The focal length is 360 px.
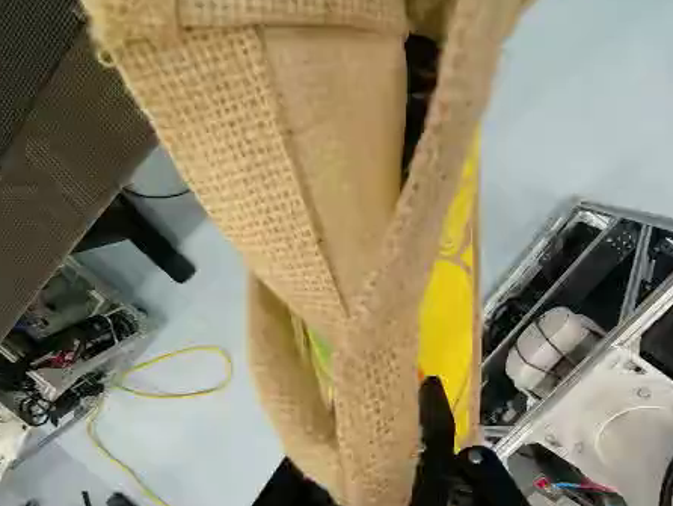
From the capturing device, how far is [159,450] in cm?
143.3

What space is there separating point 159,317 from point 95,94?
0.983 m

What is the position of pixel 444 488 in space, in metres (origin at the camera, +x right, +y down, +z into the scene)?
(0.034, 0.074, 0.102)

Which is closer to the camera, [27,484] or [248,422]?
[248,422]

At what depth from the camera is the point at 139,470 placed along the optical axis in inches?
58.48

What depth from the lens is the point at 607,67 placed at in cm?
81.6

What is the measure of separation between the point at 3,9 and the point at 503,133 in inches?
35.16

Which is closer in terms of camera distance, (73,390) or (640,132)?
(640,132)

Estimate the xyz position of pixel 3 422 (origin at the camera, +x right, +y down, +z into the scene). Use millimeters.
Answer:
(-775, 399, 898)

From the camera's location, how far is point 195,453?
54.97 inches

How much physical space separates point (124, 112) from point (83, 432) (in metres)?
1.588

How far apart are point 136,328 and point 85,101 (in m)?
0.919

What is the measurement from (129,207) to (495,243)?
106.3cm

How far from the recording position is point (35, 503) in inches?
66.65

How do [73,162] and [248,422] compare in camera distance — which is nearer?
[73,162]

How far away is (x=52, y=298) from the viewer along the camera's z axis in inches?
42.73

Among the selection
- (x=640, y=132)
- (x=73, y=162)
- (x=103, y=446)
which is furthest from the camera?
(x=103, y=446)

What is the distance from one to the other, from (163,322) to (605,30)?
4.827 ft

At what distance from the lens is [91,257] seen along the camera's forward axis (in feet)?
4.149

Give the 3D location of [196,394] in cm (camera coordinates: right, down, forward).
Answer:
(-49.6, 51.3, 132.1)

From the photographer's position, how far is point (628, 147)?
2.729 feet

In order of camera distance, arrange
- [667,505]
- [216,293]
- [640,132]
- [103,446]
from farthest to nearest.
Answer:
[103,446]
[216,293]
[640,132]
[667,505]

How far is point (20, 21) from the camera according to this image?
0.457 m
